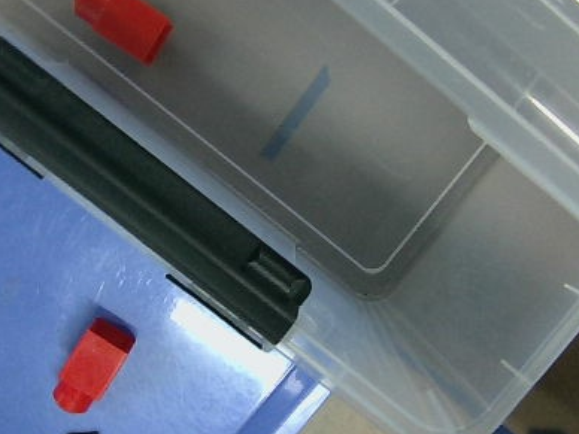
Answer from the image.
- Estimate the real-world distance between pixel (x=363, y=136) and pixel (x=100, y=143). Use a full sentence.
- The 3D distance between pixel (x=363, y=136) and pixel (x=100, y=143) comes to 21.7 cm.
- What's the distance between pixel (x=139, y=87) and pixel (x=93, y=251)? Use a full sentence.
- Between pixel (x=139, y=87) and pixel (x=93, y=251), the distance is 11.4 cm.
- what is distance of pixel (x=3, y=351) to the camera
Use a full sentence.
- The distance between the lens and pixel (x=3, y=351) is 46.2 cm.
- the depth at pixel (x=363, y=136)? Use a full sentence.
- By my estimate, pixel (x=363, y=136) is 46.1 cm from the camera.
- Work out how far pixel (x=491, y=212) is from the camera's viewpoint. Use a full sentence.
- In this image, the depth of pixel (x=491, y=212) is roughly 43.4 cm.
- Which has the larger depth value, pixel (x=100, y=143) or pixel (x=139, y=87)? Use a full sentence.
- Given pixel (x=100, y=143) and pixel (x=139, y=87), the farther one from the lens is pixel (x=139, y=87).
